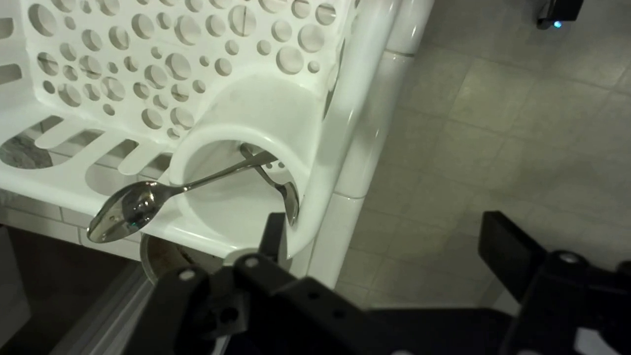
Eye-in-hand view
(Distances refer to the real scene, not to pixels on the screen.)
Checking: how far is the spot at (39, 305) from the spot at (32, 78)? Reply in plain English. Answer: Straight line: 2517 millimeters.
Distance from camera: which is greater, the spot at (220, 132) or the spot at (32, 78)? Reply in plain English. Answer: The more distant is the spot at (32, 78).
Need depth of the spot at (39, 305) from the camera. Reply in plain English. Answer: Somewhere near 2244 millimeters.
